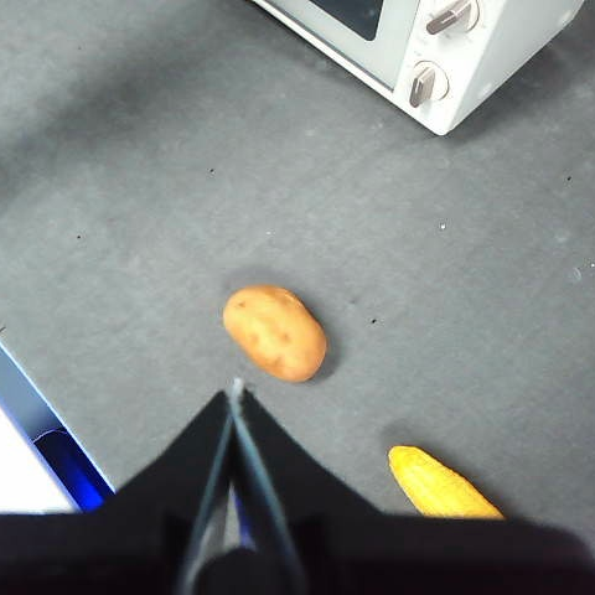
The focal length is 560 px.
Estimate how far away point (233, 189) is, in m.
0.542
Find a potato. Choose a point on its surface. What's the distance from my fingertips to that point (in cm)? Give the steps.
Where the fingertips would meet: at (235, 403), depth ≈ 13.4 cm
Potato: at (268, 321), depth ≈ 43.6 cm
Forward = object depth - fingertip depth = 43.6 - 13.4 = 30.2 cm
Right of the fingertips ≈ 2.6 cm
Down from the fingertips ≈ -0.5 cm
Straight-line distance = √(forward² + right² + down²) = √(30.2² + 2.6² + (-0.5)²) = 30.3 cm
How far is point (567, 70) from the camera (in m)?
0.578
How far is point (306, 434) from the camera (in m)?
0.454
